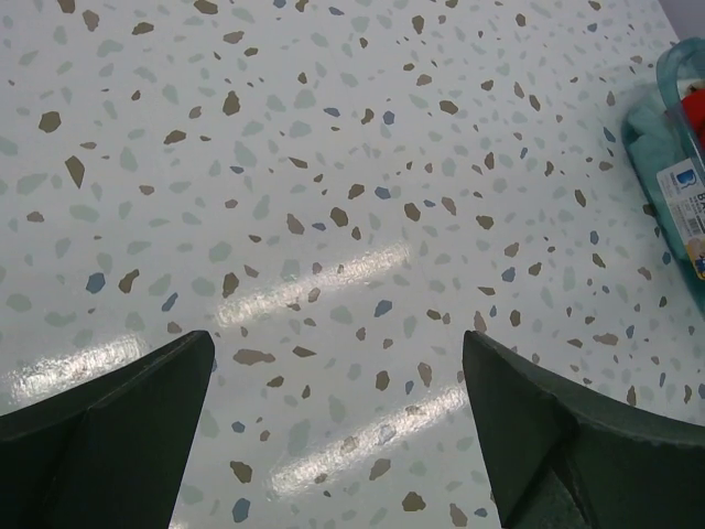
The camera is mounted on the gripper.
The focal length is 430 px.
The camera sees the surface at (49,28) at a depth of 0.349 m.
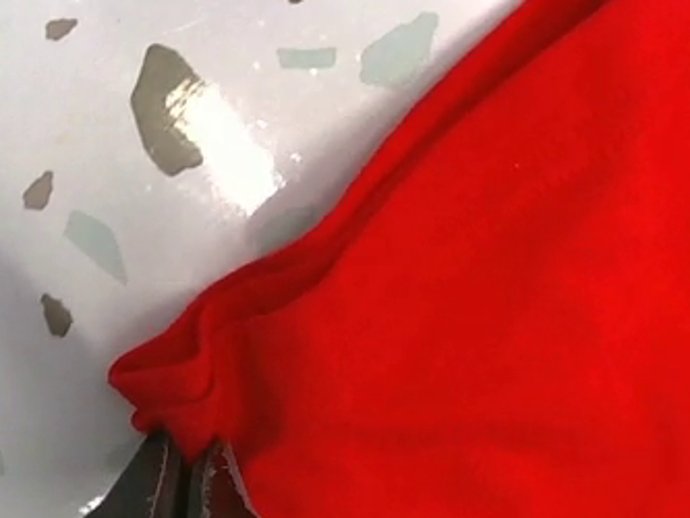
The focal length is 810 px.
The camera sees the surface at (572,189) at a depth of 0.161 m.
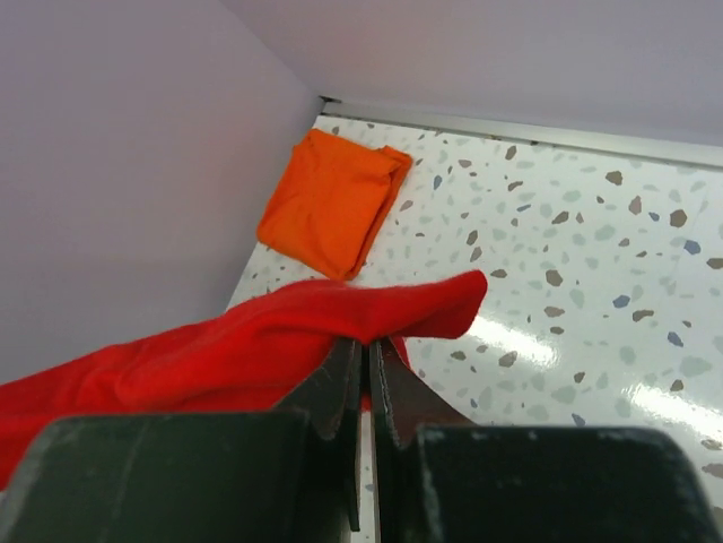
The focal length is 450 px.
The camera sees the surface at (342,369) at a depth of 0.100 m.
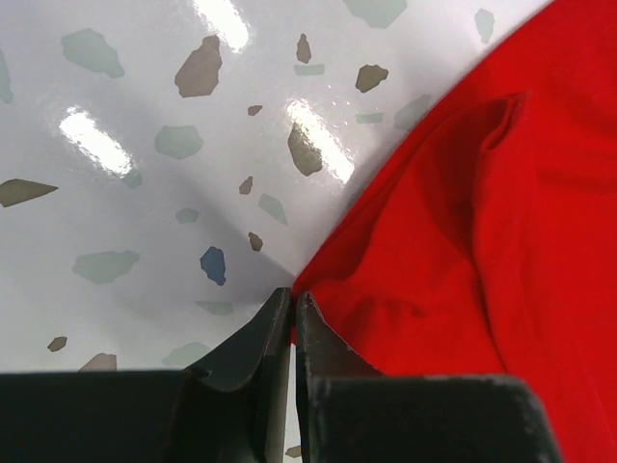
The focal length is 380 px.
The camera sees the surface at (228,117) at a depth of 0.126 m.
